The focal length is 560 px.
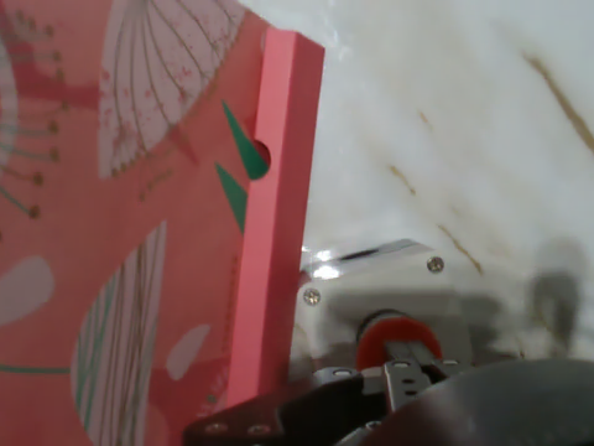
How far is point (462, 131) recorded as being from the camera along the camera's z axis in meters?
0.311

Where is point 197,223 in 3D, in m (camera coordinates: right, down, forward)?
(-0.045, 0.000, 0.251)

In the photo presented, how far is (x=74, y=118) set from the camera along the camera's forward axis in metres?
0.183

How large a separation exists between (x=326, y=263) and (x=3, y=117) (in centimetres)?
19.2

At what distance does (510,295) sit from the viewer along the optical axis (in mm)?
315

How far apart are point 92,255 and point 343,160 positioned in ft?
0.519

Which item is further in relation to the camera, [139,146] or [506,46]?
[506,46]

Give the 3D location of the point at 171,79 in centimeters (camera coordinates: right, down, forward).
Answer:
(-5.0, -5.7, 22.3)

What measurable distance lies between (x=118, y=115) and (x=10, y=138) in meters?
0.044

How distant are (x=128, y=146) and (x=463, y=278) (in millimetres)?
199

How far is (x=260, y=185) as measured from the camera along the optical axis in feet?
0.938

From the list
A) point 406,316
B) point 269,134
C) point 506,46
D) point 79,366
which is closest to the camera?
point 79,366

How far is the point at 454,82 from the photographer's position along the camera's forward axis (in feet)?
1.016

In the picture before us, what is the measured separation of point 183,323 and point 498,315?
0.581 ft

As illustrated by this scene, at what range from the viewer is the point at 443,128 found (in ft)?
1.021

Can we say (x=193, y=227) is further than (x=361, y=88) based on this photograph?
No

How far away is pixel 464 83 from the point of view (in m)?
0.310

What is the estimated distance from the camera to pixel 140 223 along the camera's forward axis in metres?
0.218

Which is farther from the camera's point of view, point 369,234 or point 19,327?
point 369,234

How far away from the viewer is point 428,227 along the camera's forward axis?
31.4 centimetres

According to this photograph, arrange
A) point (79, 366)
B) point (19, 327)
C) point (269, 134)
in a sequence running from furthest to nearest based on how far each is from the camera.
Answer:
point (269, 134), point (79, 366), point (19, 327)

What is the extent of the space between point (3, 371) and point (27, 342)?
11 millimetres

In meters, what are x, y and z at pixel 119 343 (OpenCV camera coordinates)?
(-0.068, 0.046, 0.216)
